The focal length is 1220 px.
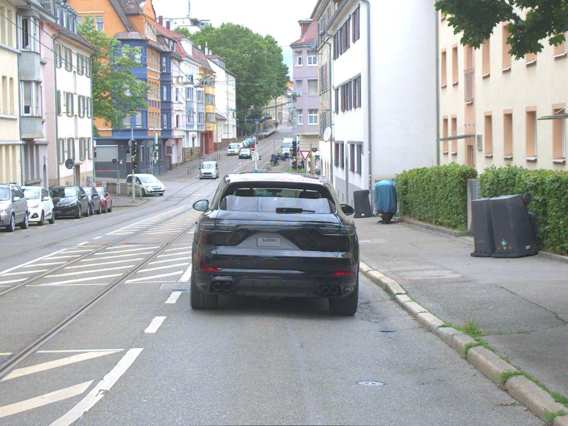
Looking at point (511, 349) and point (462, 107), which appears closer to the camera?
point (511, 349)

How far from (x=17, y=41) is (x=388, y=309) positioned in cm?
4645

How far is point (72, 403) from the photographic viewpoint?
843cm

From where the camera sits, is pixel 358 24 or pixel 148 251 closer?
pixel 148 251

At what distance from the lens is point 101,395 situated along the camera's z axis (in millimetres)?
8608

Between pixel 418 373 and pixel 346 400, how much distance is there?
1.44m

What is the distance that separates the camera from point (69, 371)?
9723 mm

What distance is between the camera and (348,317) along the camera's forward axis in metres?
14.0

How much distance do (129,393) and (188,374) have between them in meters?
0.86

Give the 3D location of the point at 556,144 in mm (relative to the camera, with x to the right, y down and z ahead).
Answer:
(7049, -1769, 31485)

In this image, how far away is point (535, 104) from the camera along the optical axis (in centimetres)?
3366

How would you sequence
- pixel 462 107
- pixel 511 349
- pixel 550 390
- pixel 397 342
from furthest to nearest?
pixel 462 107
pixel 397 342
pixel 511 349
pixel 550 390

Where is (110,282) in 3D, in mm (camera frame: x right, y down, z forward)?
(-2589, 1023, 18136)

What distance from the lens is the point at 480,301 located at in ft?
46.7

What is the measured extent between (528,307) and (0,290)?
25.3ft

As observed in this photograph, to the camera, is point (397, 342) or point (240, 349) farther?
point (397, 342)

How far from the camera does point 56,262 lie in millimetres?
22520

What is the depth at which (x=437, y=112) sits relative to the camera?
50.1m

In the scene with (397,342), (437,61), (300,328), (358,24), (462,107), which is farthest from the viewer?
(358,24)

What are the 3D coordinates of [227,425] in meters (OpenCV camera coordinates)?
(-0.35, 1.32, 7.60)

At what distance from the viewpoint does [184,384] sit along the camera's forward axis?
9089 millimetres

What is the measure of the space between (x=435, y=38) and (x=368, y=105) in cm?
468

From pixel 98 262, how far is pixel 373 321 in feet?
31.8
